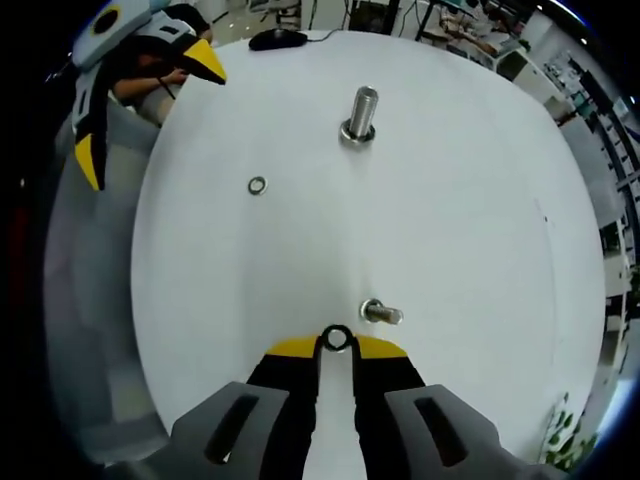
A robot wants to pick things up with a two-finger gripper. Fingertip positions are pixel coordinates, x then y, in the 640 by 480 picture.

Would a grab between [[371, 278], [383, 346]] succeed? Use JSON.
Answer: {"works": true}

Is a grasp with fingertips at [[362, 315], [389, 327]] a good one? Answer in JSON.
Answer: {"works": true}

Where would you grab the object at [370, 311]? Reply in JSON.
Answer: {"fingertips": [[364, 326], [395, 298]]}

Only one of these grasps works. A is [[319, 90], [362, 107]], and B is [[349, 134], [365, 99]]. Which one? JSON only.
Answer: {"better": "B", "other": "finger_hits_object"}

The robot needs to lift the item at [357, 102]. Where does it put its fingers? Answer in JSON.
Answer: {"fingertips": [[334, 112], [387, 122]]}

